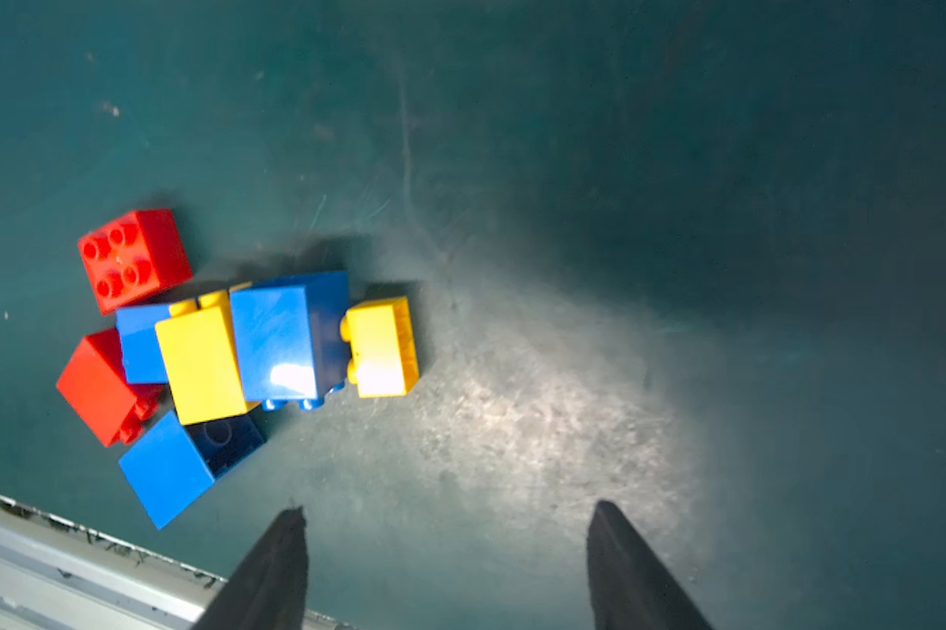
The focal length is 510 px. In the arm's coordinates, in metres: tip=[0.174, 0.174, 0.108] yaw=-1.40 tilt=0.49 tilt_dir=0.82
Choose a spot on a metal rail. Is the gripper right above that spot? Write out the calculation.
Metal rail: pixel (32, 581)
Spot straight below the gripper: (513, 367)
Offset right in the picture ≈ -0.260 m
Offset up in the picture ≈ -0.134 m
Picture right, in the arm's axes = (cos(yaw), sin(yaw)) = (cos(-1.40), sin(-1.40)) = (0.170, -0.985)
Picture up, in the arm's axes = (-sin(yaw), cos(yaw)) = (0.985, 0.170)
Move = offset right · picture right + offset up · picture up = -0.260 · (0.170, -0.985) + (-0.134) · (0.985, 0.170) = (-0.176, 0.233) m
Goal = tip + move = (0.174, 0.174) + (-0.176, 0.233) = (-0.002, 0.407) m
Length of the move = √((-0.176)² + 0.233²) = 0.292 m
Lined up (within 0.02 m)? 0.292 ≥ 0.02, so no
